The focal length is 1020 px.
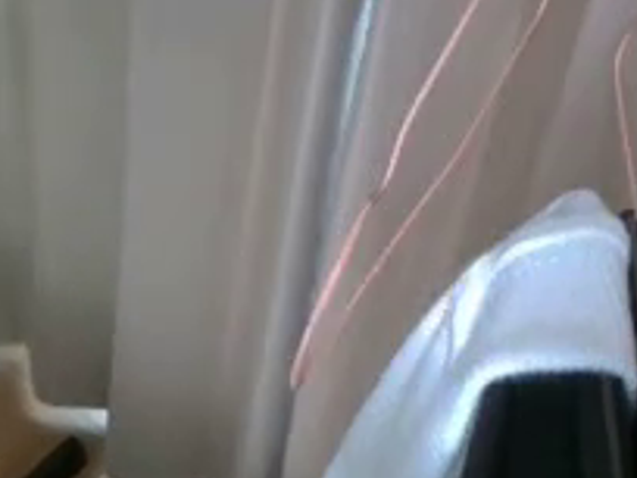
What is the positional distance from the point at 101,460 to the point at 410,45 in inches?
38.78

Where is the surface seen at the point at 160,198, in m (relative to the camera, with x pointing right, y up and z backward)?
(-0.161, 0.042, -1.155)

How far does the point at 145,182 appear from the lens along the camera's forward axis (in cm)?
113.8

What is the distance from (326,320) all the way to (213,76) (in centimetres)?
26.6

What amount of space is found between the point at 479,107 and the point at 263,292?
0.351 meters

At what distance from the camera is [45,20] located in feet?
3.717

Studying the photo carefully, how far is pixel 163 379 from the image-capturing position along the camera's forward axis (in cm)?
137.4

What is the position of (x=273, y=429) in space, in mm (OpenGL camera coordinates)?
(-50, -230, -1255)

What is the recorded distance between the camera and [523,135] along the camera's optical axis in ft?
2.762

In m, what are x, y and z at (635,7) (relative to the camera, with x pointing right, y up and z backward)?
(0.227, 0.167, -0.712)

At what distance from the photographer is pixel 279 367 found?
1.170 meters

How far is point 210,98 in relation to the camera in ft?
3.467

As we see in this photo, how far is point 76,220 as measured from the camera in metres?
1.313

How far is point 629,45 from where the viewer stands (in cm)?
73.0

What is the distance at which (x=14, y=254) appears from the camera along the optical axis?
4.921 feet
